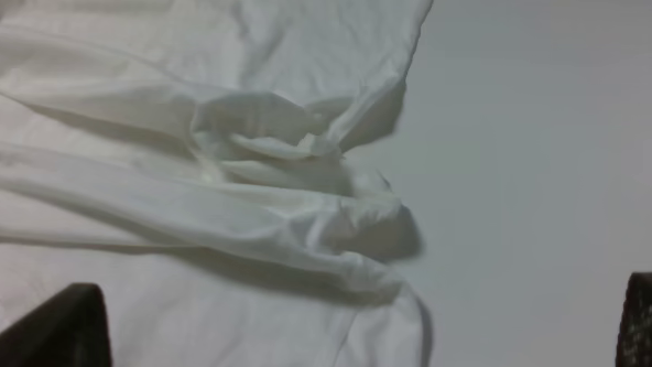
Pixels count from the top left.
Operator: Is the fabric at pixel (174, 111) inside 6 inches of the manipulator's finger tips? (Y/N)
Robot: N
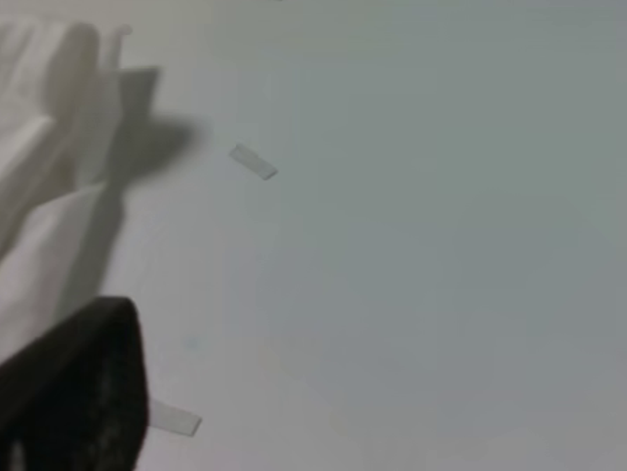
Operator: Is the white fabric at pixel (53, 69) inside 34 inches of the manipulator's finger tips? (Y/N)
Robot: Y
